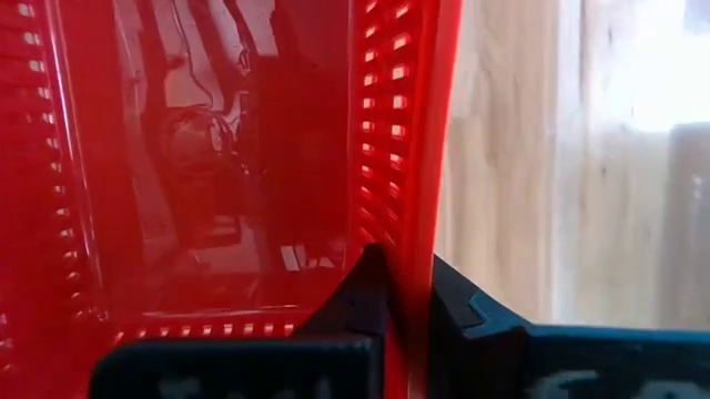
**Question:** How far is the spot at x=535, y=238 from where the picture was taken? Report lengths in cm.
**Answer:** 16.6cm

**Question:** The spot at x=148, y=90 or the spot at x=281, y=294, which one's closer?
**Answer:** the spot at x=148, y=90

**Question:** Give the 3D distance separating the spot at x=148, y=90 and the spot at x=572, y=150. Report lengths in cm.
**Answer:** 17.1cm

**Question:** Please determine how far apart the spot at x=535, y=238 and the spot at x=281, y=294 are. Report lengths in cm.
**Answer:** 11.7cm

